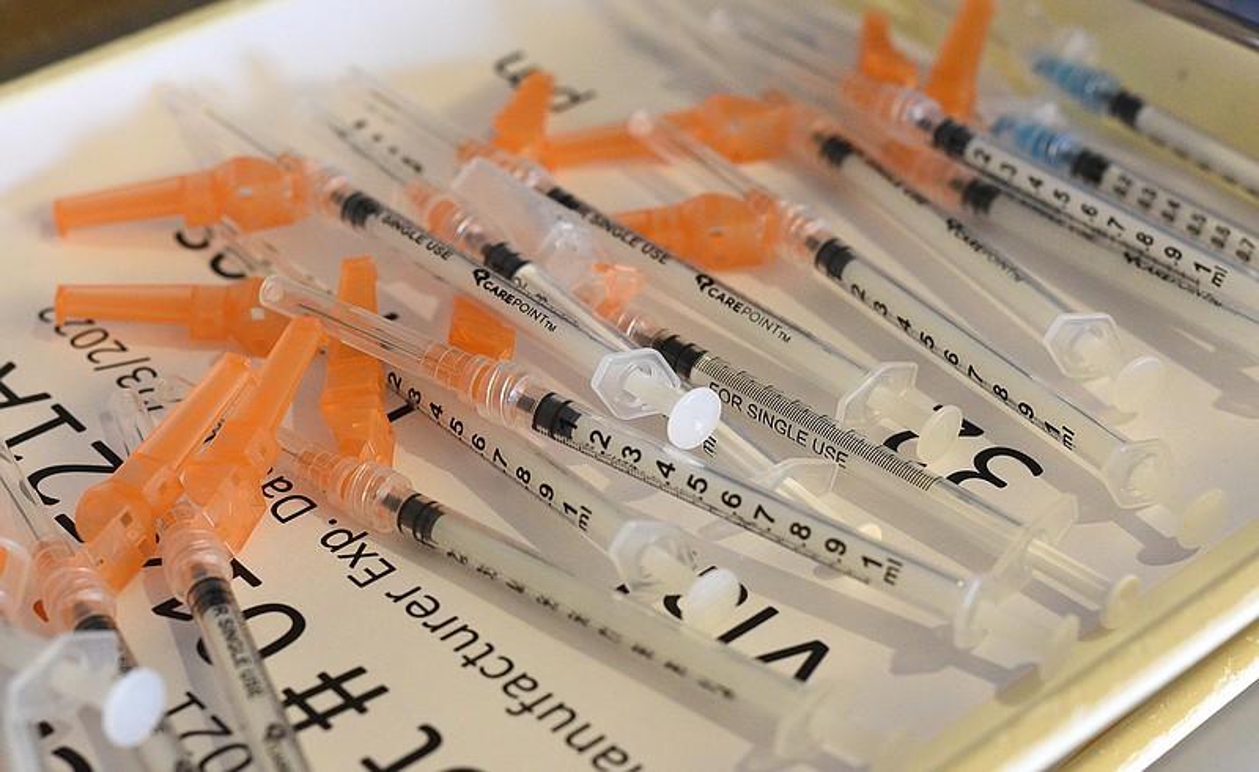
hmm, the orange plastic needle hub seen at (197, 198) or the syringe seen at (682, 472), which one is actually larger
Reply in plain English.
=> Of the orange plastic needle hub seen at (197, 198) and the syringe seen at (682, 472), the bigger one in real life is the syringe.
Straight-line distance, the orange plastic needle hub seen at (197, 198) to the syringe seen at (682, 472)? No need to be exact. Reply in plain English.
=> Measured point to point, the orange plastic needle hub seen at (197, 198) and the syringe seen at (682, 472) are 5 in apart.
